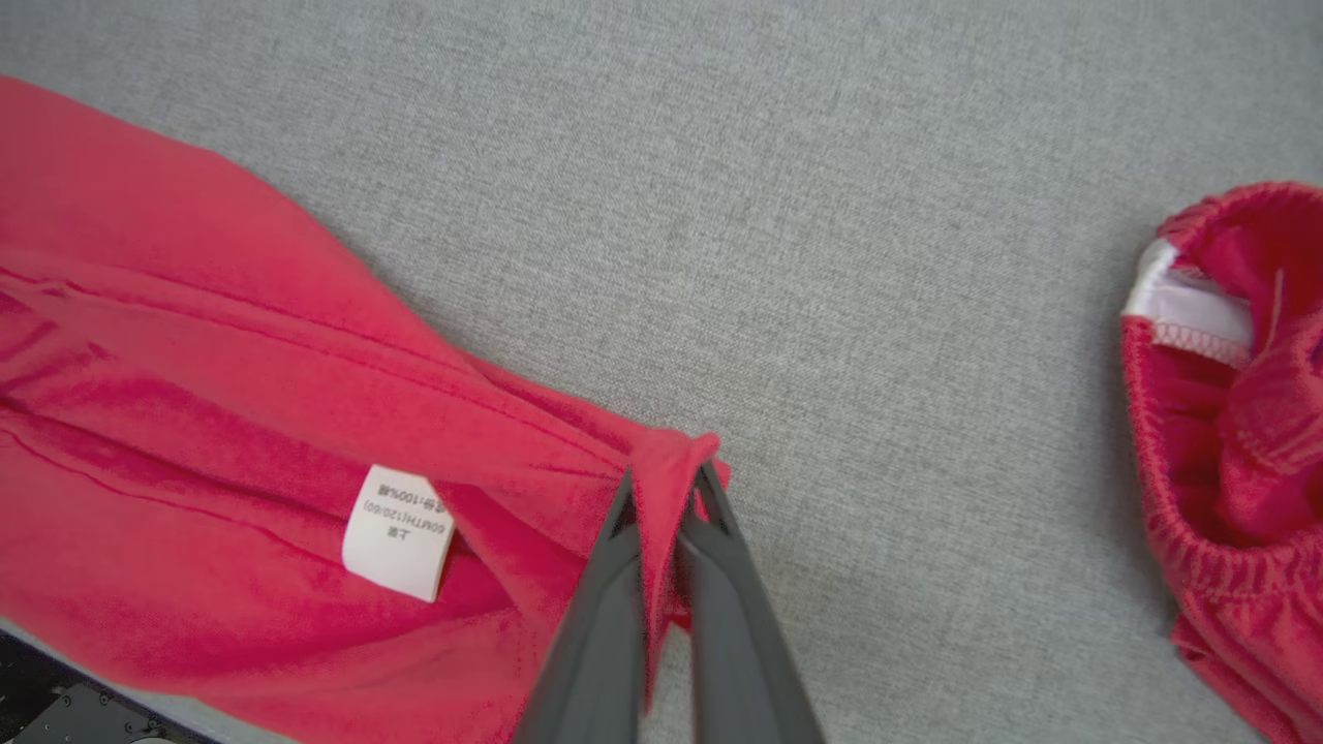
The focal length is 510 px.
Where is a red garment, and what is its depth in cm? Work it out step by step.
Pixel: (222, 373)
Endpoints: (204, 699), (365, 267)
Apparent size = √((365 − 204)² + (699 − 267)²) = 461 px
Physical size ≈ 10.9 cm
Distance from the camera = focal length × physical size / apparent size = 510 × 10.9 / 461 = 12.1 cm
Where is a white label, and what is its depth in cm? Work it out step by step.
Pixel: (401, 523)
Endpoints: (385, 586), (414, 475)
Apparent size = √((414 − 385)² + (586 − 475)²) = 115 px
Physical size ≈ 2.8 cm
Distance from the camera = focal length × physical size / apparent size = 510 × 2.8 / 115 = 12.4 cm
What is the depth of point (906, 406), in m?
0.14
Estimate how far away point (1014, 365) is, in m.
0.14
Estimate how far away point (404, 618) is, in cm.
12.3
